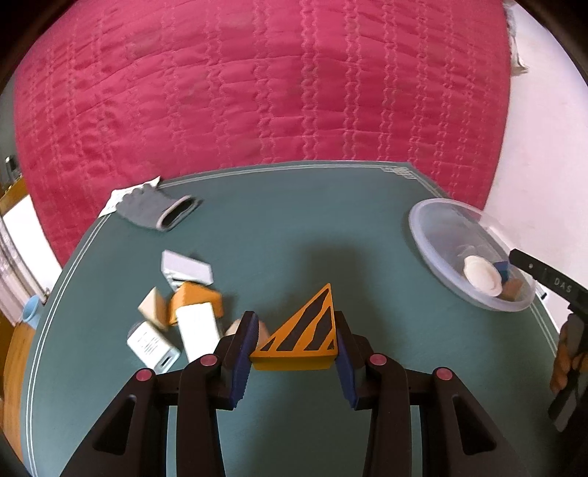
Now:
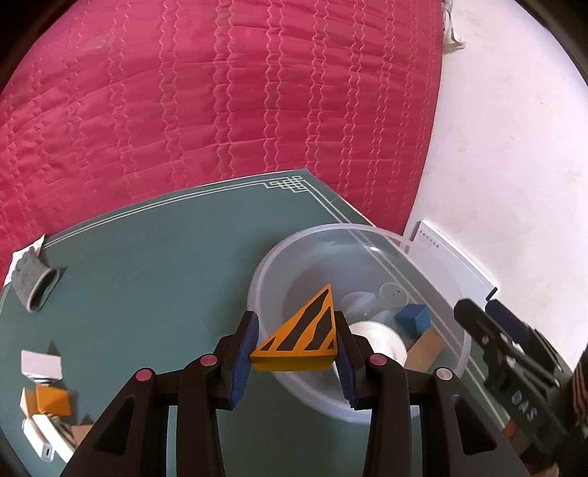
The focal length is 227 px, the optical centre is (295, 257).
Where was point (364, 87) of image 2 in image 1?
[453, 102]
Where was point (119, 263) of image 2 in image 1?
[272, 202]
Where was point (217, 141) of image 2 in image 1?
[344, 127]
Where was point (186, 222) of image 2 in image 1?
[328, 183]
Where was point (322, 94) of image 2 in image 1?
[424, 104]
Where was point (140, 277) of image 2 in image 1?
[301, 213]
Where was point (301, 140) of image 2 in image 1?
[406, 139]
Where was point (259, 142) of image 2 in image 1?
[376, 134]
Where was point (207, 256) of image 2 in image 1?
[358, 207]
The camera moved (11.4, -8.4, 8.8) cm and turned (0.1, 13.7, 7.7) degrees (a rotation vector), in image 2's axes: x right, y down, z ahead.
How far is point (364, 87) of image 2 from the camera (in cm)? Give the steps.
Match in image 1: (453, 102)
Lens distortion: too large to triangulate
Depth ≈ 41.0 cm
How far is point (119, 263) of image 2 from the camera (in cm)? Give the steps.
Match in image 1: (272, 202)
Lens distortion: too large to triangulate
Depth ≈ 24.6 cm
